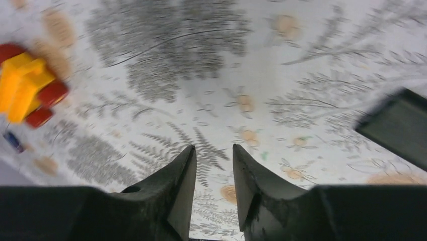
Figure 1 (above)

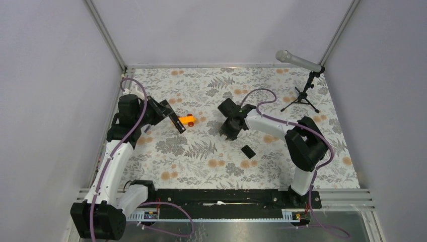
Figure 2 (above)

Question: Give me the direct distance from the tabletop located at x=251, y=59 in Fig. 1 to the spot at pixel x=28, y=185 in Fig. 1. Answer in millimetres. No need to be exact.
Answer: 624 millimeters.

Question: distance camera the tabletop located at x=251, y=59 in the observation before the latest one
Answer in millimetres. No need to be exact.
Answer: 147 millimeters.

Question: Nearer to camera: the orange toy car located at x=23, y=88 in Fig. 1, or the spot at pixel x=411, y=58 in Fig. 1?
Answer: The spot at pixel x=411, y=58 in Fig. 1.

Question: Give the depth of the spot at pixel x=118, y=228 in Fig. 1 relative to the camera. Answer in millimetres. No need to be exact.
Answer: 43 millimeters.

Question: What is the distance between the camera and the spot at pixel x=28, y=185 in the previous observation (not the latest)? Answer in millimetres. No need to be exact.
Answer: 512 millimeters.

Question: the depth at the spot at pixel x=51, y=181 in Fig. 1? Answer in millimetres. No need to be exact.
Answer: 430 millimeters.

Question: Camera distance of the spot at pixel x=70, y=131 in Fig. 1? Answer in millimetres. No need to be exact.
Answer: 279 millimeters.

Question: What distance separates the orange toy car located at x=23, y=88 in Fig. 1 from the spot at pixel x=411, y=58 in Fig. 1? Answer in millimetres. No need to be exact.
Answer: 296 millimeters.

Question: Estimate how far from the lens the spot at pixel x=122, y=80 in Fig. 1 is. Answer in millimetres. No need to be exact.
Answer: 195 millimeters.

